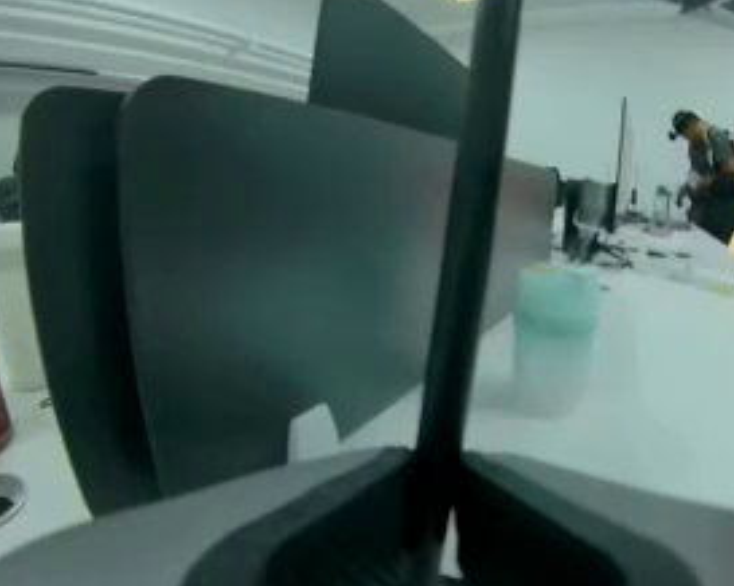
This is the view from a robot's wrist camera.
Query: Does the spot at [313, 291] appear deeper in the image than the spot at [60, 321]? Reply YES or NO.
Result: YES
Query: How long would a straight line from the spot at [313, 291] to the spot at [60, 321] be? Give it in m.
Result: 0.147 metres
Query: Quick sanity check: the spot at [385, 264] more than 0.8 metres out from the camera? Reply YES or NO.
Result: NO
